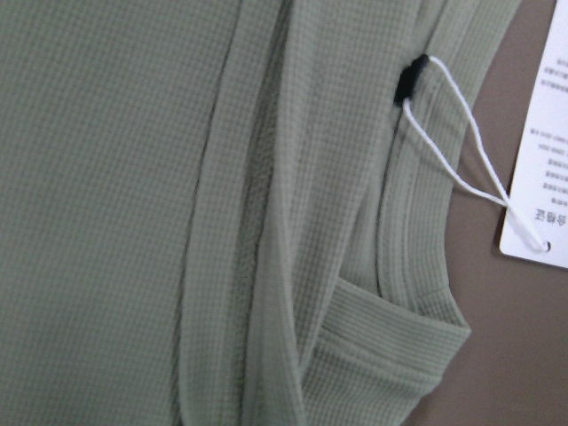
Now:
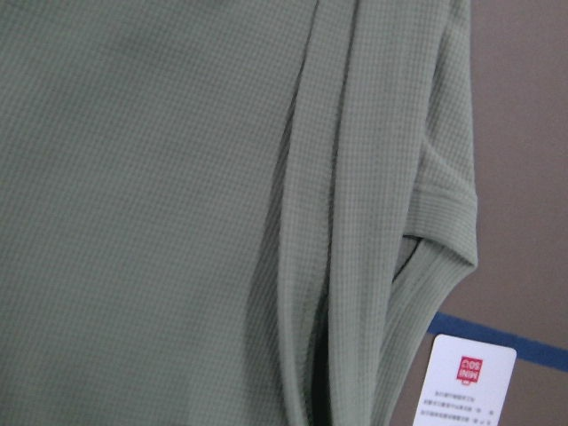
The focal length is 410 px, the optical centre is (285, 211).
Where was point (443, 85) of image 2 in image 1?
out of view
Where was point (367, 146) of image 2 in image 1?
out of view
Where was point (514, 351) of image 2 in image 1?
out of view
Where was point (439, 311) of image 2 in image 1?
out of view
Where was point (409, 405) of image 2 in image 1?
[528, 71]
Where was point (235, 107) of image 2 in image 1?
out of view
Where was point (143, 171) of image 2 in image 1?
out of view
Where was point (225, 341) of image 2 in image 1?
out of view
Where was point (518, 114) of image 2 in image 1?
out of view
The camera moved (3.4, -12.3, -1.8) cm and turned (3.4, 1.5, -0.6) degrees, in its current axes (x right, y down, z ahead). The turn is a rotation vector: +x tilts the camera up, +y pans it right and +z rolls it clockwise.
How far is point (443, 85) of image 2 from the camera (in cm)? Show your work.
Same point in image 1: out of view, so can't triangulate
Depth by eye ≈ 17.2 cm
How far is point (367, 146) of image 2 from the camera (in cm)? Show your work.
Same point in image 1: out of view, so can't triangulate
Depth by eye ≈ 16.6 cm
